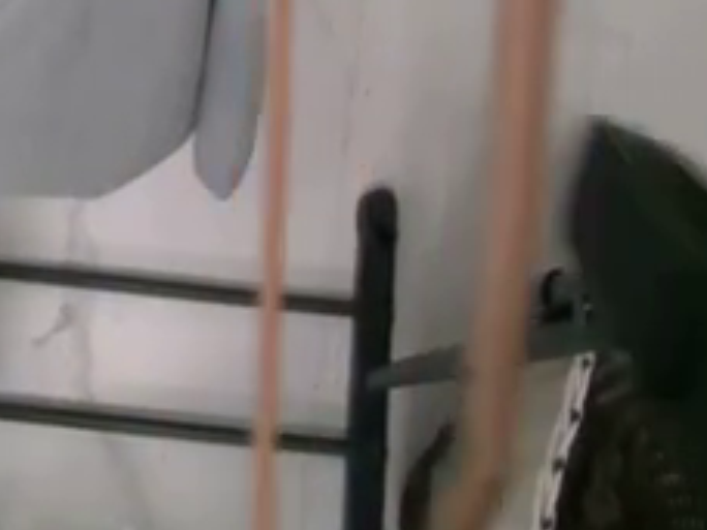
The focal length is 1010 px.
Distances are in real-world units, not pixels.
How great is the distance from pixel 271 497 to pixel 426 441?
0.171 m

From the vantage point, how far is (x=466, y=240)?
1151 millimetres

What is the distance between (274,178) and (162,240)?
14.2 centimetres

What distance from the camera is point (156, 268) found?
1065mm

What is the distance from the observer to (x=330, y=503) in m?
1.078

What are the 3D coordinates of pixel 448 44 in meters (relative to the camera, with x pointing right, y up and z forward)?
(0.107, 0.258, 1.194)

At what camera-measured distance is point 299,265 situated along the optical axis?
3.619 ft

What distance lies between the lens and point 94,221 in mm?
1059

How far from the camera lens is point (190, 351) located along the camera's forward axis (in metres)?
1.063

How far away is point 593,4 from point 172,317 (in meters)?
0.625

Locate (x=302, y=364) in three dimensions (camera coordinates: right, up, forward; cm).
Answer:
(-5.6, -10.3, 109.0)

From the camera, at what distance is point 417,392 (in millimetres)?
1105

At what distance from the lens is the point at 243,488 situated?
1.060m

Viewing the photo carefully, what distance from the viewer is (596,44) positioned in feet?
4.057

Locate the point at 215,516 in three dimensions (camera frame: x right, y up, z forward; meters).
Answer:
(-0.143, -0.256, 1.049)
